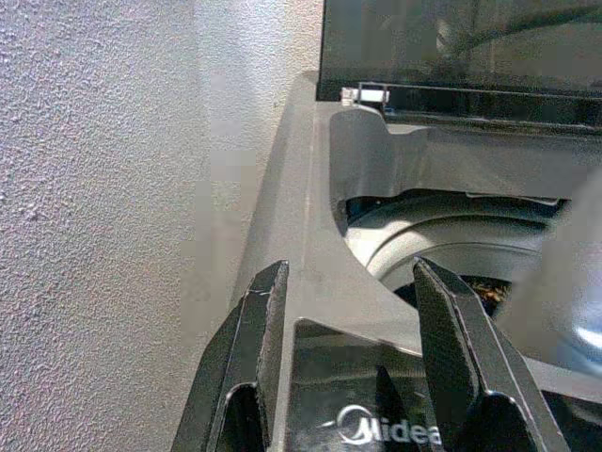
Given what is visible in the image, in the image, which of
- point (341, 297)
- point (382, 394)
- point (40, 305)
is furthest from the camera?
point (40, 305)

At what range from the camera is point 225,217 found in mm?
637

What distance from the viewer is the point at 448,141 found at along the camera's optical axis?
1.225ft

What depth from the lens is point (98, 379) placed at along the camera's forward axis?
29.2 centimetres

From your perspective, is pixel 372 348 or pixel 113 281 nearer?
pixel 372 348

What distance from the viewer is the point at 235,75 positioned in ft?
1.820

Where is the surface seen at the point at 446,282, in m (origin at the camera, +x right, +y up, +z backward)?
(0.034, -0.014, -0.090)

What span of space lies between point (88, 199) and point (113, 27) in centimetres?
13.8

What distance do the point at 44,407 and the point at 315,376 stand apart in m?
0.221

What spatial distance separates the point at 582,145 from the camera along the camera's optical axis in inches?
14.72

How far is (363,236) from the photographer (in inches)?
16.11

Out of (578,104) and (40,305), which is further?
(578,104)

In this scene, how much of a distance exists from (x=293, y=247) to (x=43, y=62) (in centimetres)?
19.3

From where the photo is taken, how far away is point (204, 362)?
0.242 feet

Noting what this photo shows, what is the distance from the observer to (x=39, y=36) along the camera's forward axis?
0.739 feet

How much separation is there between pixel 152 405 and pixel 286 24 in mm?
497

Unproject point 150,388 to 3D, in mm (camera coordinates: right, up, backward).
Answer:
(-152, -161, -377)

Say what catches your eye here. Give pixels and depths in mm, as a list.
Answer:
- control panel [395, 429]: 99 mm
